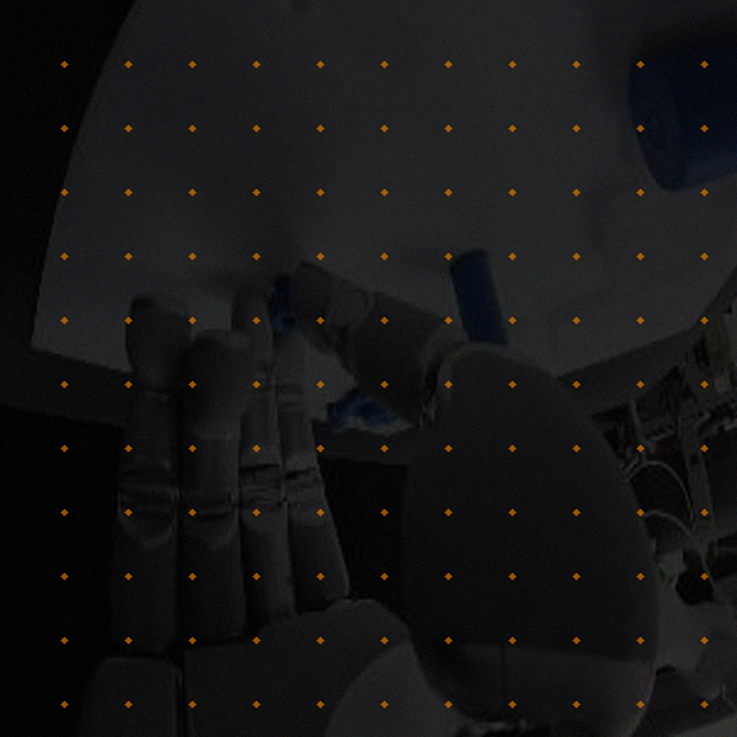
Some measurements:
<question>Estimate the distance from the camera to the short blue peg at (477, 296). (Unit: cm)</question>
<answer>12.0 cm</answer>
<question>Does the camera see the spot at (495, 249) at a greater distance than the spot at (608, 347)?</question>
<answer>no</answer>
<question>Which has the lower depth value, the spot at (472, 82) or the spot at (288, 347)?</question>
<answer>the spot at (472, 82)</answer>
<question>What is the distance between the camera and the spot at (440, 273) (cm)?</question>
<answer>15.0 cm</answer>
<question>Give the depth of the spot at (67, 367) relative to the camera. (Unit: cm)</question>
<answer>16.9 cm</answer>
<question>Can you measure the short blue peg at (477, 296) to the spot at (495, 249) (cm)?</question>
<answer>3.3 cm</answer>
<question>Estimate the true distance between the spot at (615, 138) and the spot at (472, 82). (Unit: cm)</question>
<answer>6.2 cm</answer>
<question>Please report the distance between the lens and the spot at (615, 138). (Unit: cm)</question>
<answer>9.1 cm</answer>
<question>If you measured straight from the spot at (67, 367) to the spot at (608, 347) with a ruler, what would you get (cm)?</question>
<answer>44.5 cm</answer>
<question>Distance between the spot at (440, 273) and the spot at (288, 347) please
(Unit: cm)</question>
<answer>7.4 cm</answer>
